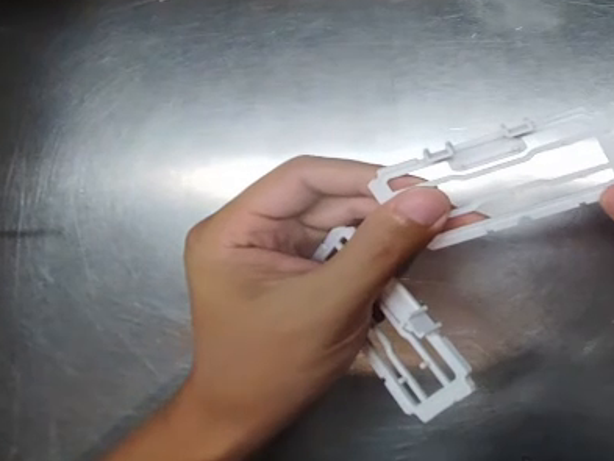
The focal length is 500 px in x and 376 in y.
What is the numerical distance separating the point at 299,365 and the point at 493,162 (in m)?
0.109

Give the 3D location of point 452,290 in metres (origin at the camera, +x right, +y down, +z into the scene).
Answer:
(0.083, 0.047, 0.301)

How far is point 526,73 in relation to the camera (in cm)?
26.9

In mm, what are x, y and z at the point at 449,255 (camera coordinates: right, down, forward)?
(81, 22, 298)

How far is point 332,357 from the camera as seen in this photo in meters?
0.194

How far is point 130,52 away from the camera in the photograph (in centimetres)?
36.4

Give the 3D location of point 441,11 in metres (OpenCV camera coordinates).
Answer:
(0.080, -0.185, 0.285)

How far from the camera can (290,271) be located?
199mm

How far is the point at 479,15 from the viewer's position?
276 millimetres

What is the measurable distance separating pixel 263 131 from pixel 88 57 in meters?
0.152

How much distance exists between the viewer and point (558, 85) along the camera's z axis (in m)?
0.264

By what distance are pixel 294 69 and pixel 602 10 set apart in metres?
0.210

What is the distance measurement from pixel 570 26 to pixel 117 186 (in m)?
0.322

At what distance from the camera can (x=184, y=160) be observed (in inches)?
13.83

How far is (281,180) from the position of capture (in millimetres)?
190

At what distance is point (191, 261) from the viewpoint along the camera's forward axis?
20.4 centimetres
